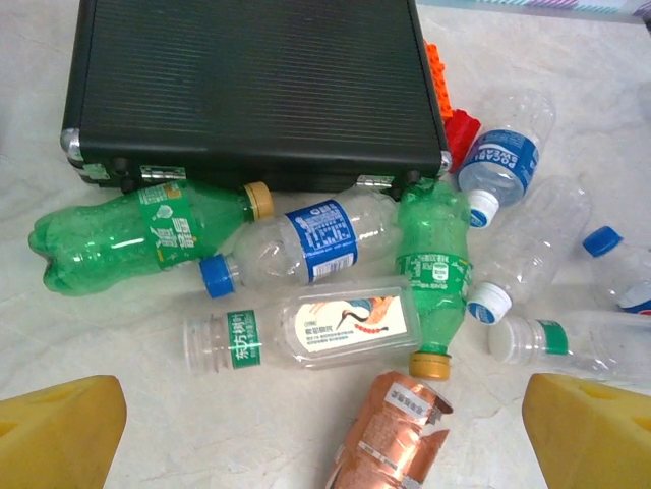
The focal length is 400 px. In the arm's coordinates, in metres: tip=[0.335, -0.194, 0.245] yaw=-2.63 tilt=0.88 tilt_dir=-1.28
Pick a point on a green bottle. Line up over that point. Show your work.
Green bottle: pixel (122, 239)
Spot straight below the gripper: (242, 409)
Gap right in the image ≈ -0.089 m
Gap up in the image ≈ 0.101 m
Image right, in the arm's axes = (cos(yaw), sin(yaw)) = (cos(-2.63), sin(-2.63)) = (-0.872, -0.490)
Image up, in the arm's axes = (-sin(yaw), cos(yaw)) = (0.490, -0.872)
Move = gap right × image right + gap up × image up = -0.089 × (-0.872, -0.490) + 0.101 × (0.490, -0.872) = (0.127, -0.044) m
Goal = tip + move = (0.335, -0.194) + (0.127, -0.044) = (0.462, -0.238) m
Distance to move = √(0.127² + (-0.044)²) = 0.134 m
Lined up before the move (within 0.02 m)? 0.134 ≥ 0.02, so no
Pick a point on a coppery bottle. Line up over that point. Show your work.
Coppery bottle: pixel (392, 438)
Spot straight below the gripper: (242, 409)
Gap right in the image ≈ 0.090 m
Gap up in the image ≈ -0.019 m
Image right, in the arm's axes = (cos(yaw), sin(yaw)) = (cos(-2.63), sin(-2.63)) = (-0.872, -0.490)
Image up, in the arm's axes = (-sin(yaw), cos(yaw)) = (0.490, -0.872)
Move = gap right × image right + gap up × image up = 0.090 × (-0.872, -0.490) + (-0.019) × (0.490, -0.872) = (-0.088, -0.028) m
Goal = tip + move = (0.335, -0.194) + (-0.088, -0.028) = (0.247, -0.222) m
Distance to move = √((-0.088)² + (-0.028)²) = 0.092 m
Lined up before the move (within 0.02 m)? 0.092 ≥ 0.02, so no
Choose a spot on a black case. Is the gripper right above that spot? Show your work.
Black case: pixel (254, 82)
Spot straight below the gripper: (242, 409)
Gap right in the image ≈ -0.012 m (as if seen from straight overhead; perspective puts the point's pixel right of the landing spot)
Gap up in the image ≈ 0.238 m
Image right, in the arm's axes = (cos(yaw), sin(yaw)) = (cos(-2.63), sin(-2.63)) = (-0.872, -0.490)
Image up, in the arm's axes = (-sin(yaw), cos(yaw)) = (0.490, -0.872)
Move = gap right × image right + gap up × image up = -0.012 × (-0.872, -0.490) + 0.238 × (0.490, -0.872) = (0.127, -0.202) m
Goal = tip + move = (0.335, -0.194) + (0.127, -0.202) = (0.462, -0.396) m
Distance to move = √(0.127² + (-0.202)²) = 0.239 m
Lined up (within 0.02 m)? 0.239 ≥ 0.02, so no
